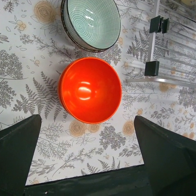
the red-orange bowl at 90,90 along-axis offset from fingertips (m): 0.136
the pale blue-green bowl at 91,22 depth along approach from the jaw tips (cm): 23.2
